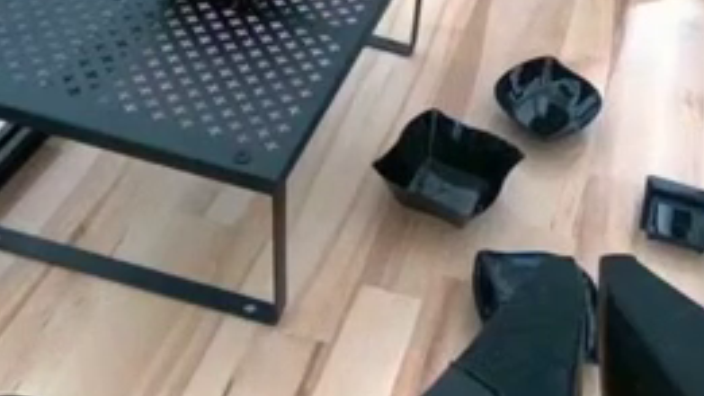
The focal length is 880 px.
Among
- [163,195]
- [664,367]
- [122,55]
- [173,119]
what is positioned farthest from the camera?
[163,195]

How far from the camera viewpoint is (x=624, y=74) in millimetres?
765

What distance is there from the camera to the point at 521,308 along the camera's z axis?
8.7 cm

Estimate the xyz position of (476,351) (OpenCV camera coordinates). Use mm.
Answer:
(11, 14, 78)

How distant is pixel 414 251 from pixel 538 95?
0.181 meters

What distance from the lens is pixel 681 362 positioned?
2.86 inches

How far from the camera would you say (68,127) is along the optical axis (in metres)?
0.481

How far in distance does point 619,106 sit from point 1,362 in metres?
0.498

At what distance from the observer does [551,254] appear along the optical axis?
1.983 ft

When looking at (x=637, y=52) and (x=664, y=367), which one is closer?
(x=664, y=367)

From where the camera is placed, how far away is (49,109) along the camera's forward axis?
0.485 metres

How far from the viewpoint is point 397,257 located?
0.601 metres

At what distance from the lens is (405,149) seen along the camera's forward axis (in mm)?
628

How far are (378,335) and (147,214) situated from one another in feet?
0.588

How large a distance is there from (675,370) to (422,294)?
1.677 ft

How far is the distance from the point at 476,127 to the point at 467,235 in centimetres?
11.8

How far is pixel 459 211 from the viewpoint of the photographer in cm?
60.3

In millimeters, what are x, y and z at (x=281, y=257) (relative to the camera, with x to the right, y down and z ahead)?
(-38, 34, 528)

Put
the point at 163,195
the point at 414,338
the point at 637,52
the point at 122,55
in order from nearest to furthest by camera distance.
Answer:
the point at 122,55 < the point at 414,338 < the point at 163,195 < the point at 637,52

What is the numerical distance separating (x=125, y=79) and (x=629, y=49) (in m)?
0.485

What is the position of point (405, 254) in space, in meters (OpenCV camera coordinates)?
(0.039, 0.038, 0.603)

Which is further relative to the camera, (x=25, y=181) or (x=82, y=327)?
(x=25, y=181)

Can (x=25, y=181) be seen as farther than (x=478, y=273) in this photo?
Yes
